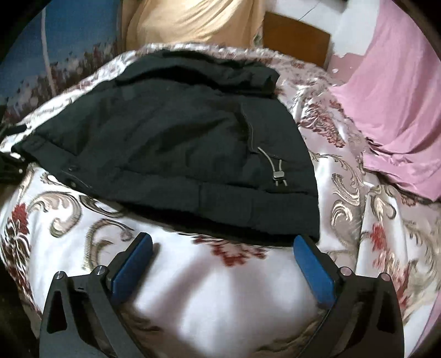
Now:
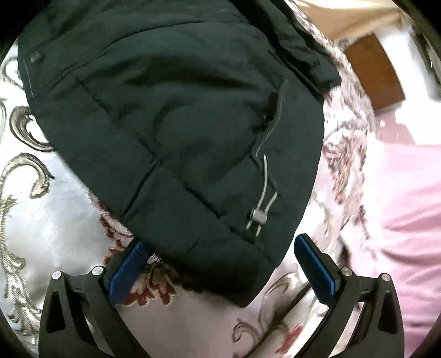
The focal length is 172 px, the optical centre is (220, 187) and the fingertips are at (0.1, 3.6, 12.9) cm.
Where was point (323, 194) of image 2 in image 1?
[323, 149]
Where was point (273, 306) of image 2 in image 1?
[347, 232]
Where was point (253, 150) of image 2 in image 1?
[250, 149]
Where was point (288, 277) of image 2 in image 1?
[338, 205]
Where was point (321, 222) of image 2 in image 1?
[333, 161]
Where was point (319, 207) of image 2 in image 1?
[325, 157]
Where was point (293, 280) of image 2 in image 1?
[345, 208]
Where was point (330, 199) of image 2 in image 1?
[332, 148]
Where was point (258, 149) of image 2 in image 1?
[252, 147]
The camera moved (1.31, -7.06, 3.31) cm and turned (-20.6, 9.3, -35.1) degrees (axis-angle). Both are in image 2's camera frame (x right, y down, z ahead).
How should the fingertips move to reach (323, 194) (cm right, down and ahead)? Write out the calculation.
Same point in image 1: (323, 149)
Lens distortion: too large to triangulate
Estimated depth ≈ 25.9 cm
Right of the camera ≈ 17.8 cm
Down from the camera ≈ 1.2 cm
From the fingertips = (right, down, depth) - fingertips = (17.8, 1.2, 25.9) - (0.1, 3.6, 12.9) = (17.7, -2.4, 13.0) cm
Would closing now pinch that exact spot? no
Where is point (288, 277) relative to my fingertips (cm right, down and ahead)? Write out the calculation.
Same point in image 1: (338, 205)
Lens distortion: large, but it has little effect on this depth
Corrected for the turn = (338, 205) rotated by (20.6, -9.3, 35.1) degrees = (289, 197)
Parallax in y = 197 - 277 = -80 px
Pixels from centre = 197 - 187 = 10 px
Depth = (focal length × move down - pixels from centre × move ahead) / parallax = (172 × (-7.06) - 10 × 3.31) / (-80) = (-1214.32 - 33.1) / (-80) = -1247.42 / (-80) = 15.6 cm
Right of the camera ≈ 7.3 cm
Down from the camera ≈ 9.8 cm
From the fingertips = (right, down, depth) - fingertips = (7.3, 9.8, 15.6) - (0.1, 3.6, 12.9) = (7.2, 6.2, 2.7) cm
Would closing now pinch that exact spot? no
